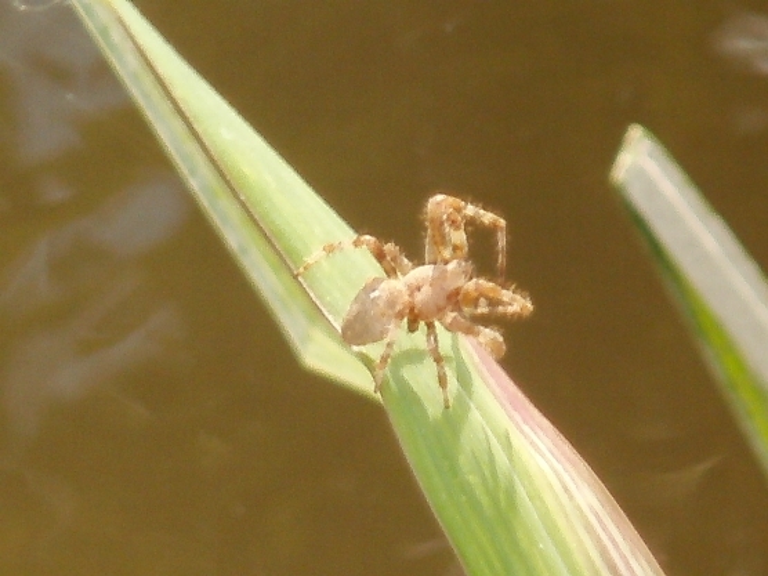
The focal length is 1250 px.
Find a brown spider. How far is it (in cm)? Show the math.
Pixel: (431, 288)
Endpoints: (343, 321), (506, 254)
Span in the image = √((506 − 343)² + (321 − 254)²) = 176 px
True span ≈ 1.1 cm
Distance from the camera = focal length × true span / span in the image = 1250 × 1.1 / 176 = 7.8 cm
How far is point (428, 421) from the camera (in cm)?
6.2
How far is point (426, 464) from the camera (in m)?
0.060
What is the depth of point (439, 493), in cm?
5.9
